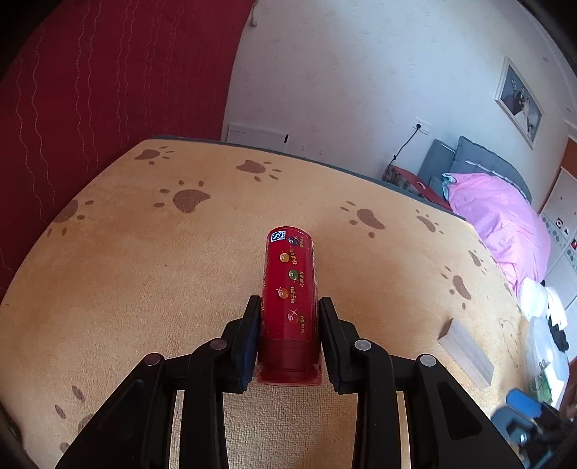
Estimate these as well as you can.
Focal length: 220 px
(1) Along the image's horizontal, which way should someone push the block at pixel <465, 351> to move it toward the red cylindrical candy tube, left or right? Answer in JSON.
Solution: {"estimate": "left"}
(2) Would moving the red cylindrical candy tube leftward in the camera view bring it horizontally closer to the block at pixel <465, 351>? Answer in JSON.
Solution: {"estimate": "no"}
